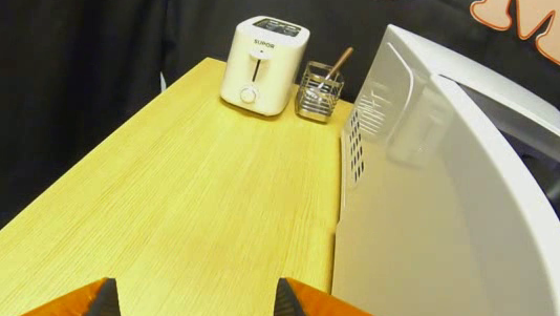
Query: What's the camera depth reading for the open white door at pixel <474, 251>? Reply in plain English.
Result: 15.1 centimeters or so.
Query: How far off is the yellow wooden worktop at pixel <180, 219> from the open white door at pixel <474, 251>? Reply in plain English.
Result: Around 29.1 centimeters.
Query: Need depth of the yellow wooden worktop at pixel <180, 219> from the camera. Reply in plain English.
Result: It's 34.9 centimeters away.
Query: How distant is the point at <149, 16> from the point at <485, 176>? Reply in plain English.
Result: Looks like 78.9 centimeters.
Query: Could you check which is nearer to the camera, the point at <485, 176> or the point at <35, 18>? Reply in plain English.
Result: The point at <485, 176> is nearer.
